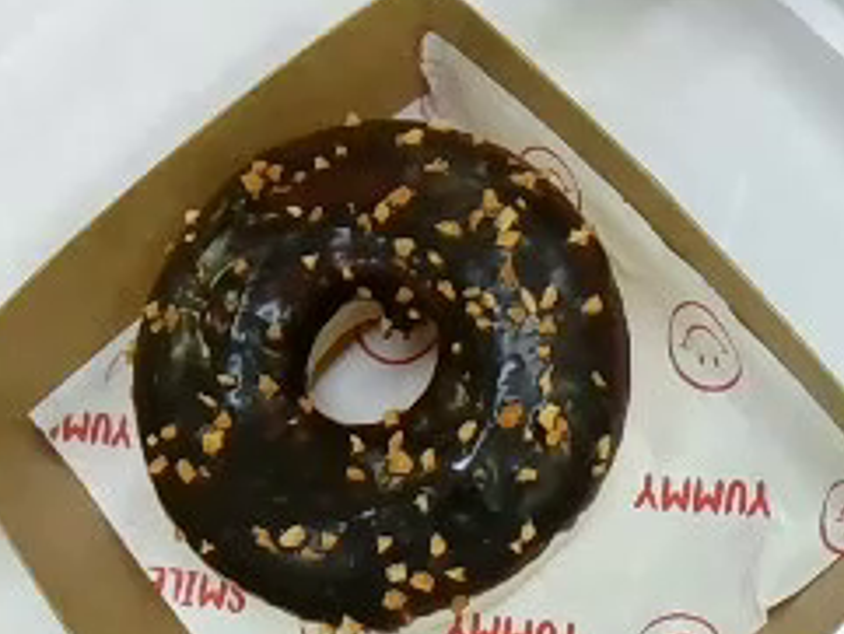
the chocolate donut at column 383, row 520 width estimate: 91 mm
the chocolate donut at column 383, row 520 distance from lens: 212 mm
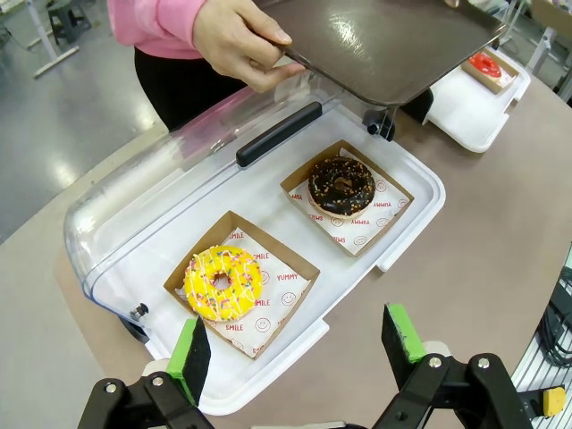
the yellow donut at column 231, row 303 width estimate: 91 mm
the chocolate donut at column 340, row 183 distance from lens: 436 mm
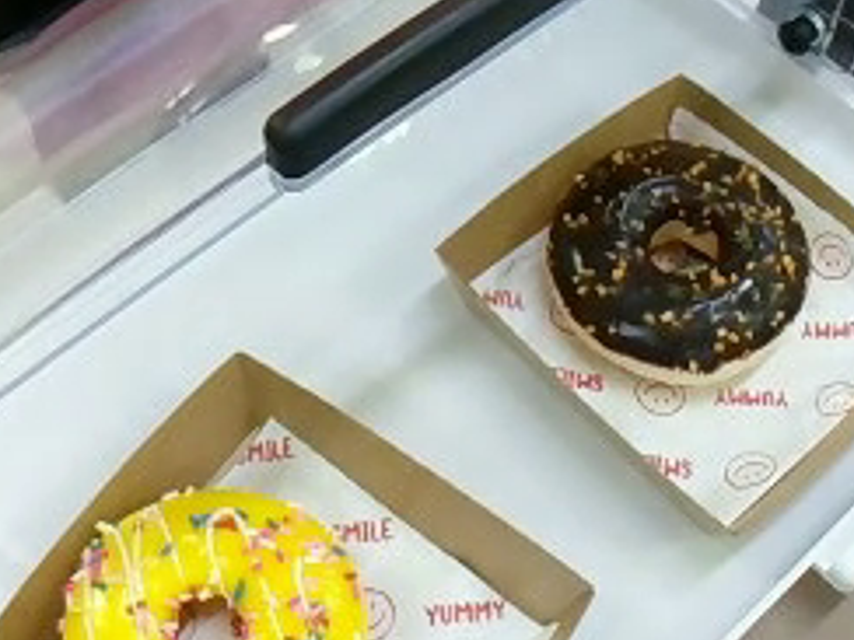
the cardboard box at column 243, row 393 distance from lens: 412 mm
